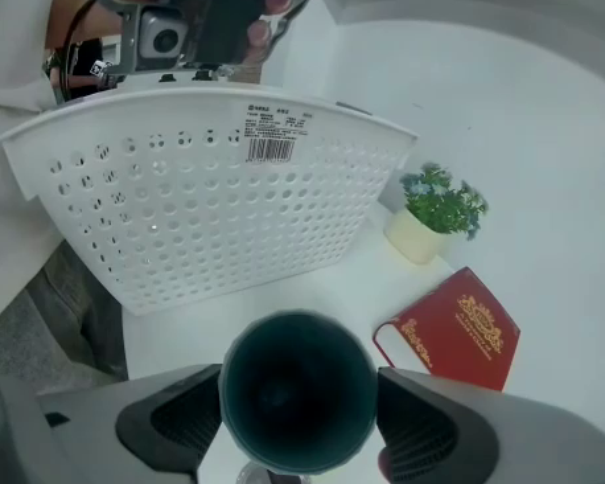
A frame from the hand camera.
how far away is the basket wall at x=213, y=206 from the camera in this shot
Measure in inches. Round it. Roughly 6 in.
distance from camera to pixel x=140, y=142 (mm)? Estimated at 86 mm.
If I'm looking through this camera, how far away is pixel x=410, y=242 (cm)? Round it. I'd say 39 cm.
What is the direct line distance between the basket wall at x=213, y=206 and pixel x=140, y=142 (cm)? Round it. approx 7 cm
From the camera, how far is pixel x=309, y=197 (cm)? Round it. Roughly 18 cm.
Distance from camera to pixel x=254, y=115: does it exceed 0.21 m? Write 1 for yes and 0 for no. 0
